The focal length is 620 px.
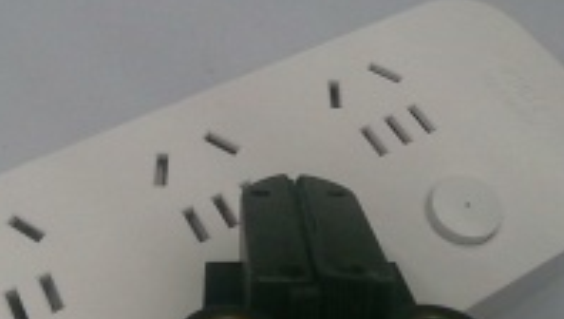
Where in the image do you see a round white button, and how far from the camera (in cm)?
[465, 206], 12.3 cm

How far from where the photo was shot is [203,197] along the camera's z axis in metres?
0.118

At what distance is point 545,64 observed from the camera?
0.148 meters

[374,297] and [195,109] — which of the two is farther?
[195,109]

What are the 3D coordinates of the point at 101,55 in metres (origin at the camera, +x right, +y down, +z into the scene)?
(-0.052, -0.030, 0.175)

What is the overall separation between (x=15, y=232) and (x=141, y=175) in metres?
0.026

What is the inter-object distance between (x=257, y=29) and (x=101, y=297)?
10.6cm

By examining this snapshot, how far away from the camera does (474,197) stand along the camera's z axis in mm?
124

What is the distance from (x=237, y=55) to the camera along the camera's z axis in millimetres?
181

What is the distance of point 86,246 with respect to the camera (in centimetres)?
11.0

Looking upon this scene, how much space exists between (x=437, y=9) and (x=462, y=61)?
16mm

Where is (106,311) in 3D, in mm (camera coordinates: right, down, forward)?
(-30, 26, 103)

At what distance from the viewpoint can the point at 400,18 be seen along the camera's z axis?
0.495ft

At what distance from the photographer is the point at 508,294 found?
0.127 m

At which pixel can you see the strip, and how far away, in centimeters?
(47,280), 10.7 centimeters

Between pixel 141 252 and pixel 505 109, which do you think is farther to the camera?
pixel 505 109

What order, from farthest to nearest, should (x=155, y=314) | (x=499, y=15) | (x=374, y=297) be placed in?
(x=499, y=15) > (x=155, y=314) > (x=374, y=297)

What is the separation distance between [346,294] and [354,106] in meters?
0.067

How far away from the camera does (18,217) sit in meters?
0.112
